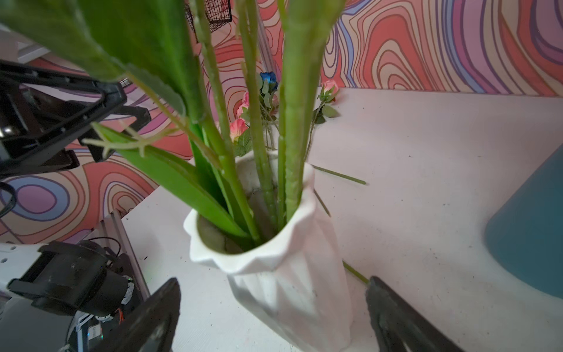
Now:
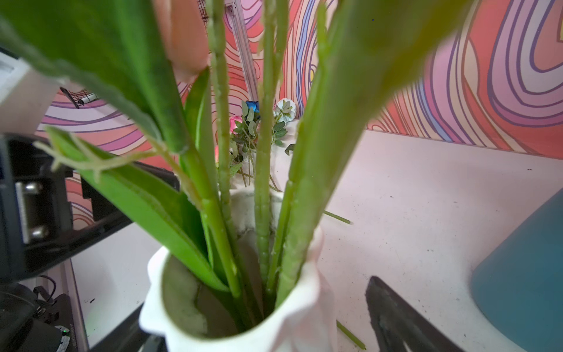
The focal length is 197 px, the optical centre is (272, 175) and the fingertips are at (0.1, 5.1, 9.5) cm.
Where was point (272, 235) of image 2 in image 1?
[275, 189]
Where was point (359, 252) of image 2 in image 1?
[373, 210]
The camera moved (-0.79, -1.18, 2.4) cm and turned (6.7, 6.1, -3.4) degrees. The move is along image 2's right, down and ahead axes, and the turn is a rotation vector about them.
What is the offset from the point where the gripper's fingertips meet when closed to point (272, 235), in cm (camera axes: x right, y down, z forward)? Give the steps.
In image 1: (275, 189)
Lens distortion: small, but non-square pixels can throw off triangulation
Depth ≈ 8.9 cm
Right of the camera ≈ 0.0 cm
Down from the camera ≈ 2.5 cm
From the fingertips = (right, down, depth) - fingertips = (0.0, 2.5, 8.9) - (0.1, 5.1, 9.5) = (-0.1, -2.6, -0.6) cm
Is that point where the fingertips would close? no
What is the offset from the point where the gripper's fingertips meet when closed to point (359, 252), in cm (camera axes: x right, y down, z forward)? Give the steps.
In image 1: (373, 210)
Lens distortion: small, but non-square pixels can throw off triangulation
Depth ≈ 31.4 cm
Right of the camera ≈ 14.0 cm
Down from the camera ≈ 11.4 cm
From the fingertips = (right, down, depth) - fingertips = (14.0, 11.4, 31.4) - (0.1, 5.1, 9.5) = (13.9, 6.3, 21.9) cm
Is that point where the fingertips would close? no
